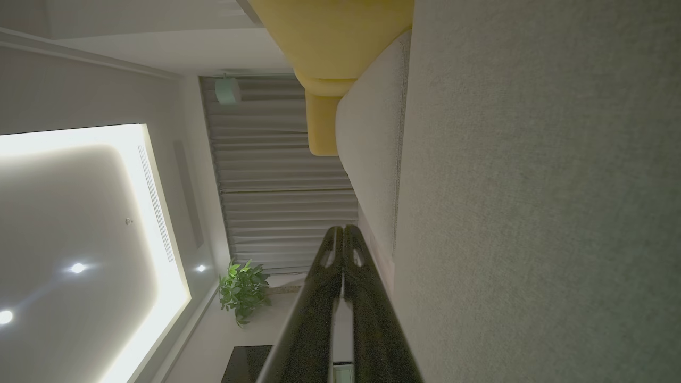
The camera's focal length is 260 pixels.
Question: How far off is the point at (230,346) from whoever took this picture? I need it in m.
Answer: The camera is 2.992 meters from the point at (230,346).

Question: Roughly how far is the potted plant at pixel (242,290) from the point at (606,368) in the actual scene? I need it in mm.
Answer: approx 3665 millimeters

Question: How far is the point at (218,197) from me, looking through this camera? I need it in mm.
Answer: Roughly 3789 millimeters.

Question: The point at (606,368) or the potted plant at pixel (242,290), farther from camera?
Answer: The farther one is the potted plant at pixel (242,290).

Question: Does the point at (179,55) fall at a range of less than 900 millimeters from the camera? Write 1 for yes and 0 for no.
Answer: 0

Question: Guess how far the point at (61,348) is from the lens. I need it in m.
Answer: About 1.649 meters from the camera.

